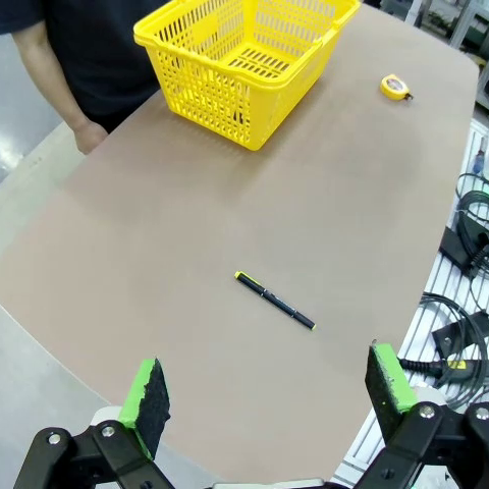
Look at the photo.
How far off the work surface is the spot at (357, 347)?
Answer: Its height is 0 mm.
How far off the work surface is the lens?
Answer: The camera is at 491 mm.
